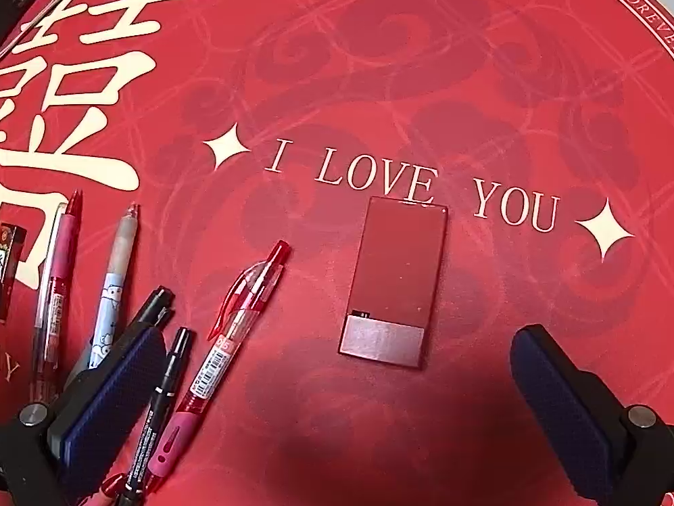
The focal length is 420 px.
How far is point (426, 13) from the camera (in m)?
0.23
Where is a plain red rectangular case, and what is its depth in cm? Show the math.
Pixel: (396, 285)
Edge pixels: (378, 363), (412, 203)
Apparent size = √((412 - 378)² + (363 - 203)²) = 164 px
Physical size ≈ 6.8 cm
Distance from the camera = focal length · physical size / apparent size = 420 · 6.8 / 164 = 17.4 cm
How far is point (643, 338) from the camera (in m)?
0.14
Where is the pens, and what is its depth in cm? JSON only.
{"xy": [237, 326], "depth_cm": 17.4}
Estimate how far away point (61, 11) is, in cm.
33.6
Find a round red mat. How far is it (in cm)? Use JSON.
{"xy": [399, 49], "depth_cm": 22.0}
